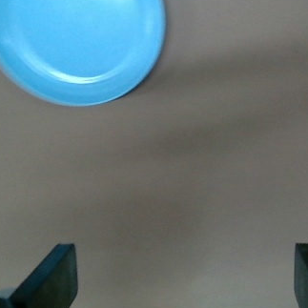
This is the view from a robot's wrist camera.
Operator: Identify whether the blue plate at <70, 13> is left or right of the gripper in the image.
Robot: Left.
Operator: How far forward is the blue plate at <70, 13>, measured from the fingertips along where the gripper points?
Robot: 0.267 m.
